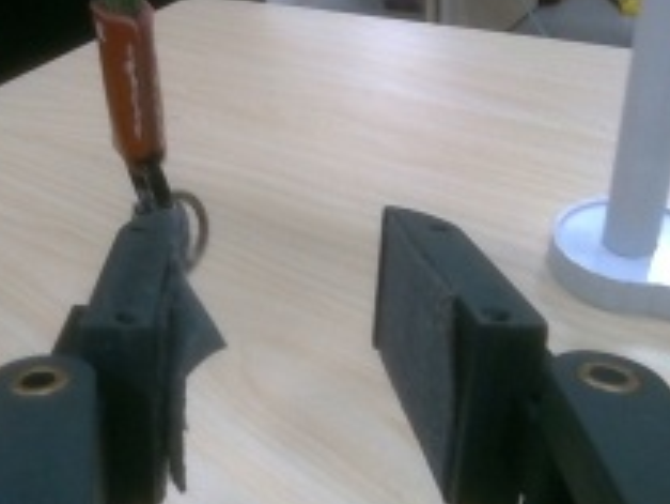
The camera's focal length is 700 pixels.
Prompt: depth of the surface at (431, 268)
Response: 3.5 inches

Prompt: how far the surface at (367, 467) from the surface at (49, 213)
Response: 9.3 inches

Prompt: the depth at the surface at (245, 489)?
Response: 9.3 inches

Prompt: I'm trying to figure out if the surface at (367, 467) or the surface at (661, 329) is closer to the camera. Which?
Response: The surface at (367, 467)

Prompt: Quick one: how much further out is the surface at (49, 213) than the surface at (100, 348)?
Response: 12.0 inches

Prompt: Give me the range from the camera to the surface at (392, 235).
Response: 4.0 inches

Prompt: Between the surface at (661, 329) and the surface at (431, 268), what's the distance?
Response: 8.8 inches

